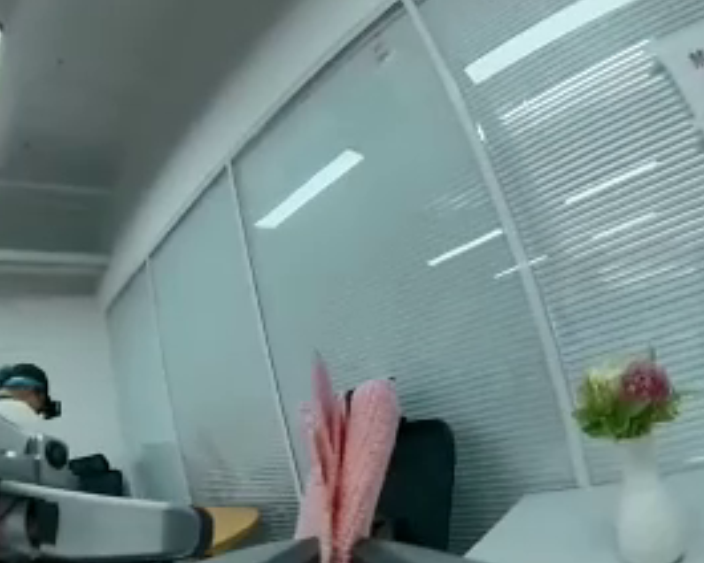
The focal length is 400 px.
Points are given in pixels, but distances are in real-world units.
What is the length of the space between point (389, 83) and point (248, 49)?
1016mm

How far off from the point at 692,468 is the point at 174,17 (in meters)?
3.22

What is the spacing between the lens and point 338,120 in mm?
1544

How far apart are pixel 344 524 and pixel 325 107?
1.69m

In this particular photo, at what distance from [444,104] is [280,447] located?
1490 millimetres

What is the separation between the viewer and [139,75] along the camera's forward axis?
2500 millimetres

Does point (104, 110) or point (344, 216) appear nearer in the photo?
point (344, 216)

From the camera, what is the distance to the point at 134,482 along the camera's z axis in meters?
2.77

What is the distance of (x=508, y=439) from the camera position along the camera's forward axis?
1.03 m

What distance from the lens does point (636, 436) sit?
47.6 cm

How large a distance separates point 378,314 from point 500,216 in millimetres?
514

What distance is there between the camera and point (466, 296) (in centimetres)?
116.7

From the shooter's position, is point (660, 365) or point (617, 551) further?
point (660, 365)

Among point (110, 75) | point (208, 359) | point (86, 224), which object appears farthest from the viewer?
point (86, 224)

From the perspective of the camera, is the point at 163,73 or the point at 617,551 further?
the point at 163,73

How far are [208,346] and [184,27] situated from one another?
80.55 inches

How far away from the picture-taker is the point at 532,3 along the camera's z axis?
42.88 inches

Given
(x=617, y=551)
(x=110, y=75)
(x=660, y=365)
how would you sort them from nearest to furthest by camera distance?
1. (x=617, y=551)
2. (x=660, y=365)
3. (x=110, y=75)

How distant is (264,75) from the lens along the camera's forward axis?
1866mm

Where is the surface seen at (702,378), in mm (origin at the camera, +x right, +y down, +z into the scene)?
(808, 193, 732)

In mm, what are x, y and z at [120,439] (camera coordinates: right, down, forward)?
(-1978, 1295, 2932)

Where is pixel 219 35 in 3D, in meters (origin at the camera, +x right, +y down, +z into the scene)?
(-0.769, -1.479, 2.188)

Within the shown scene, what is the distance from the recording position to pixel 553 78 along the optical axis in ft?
3.42
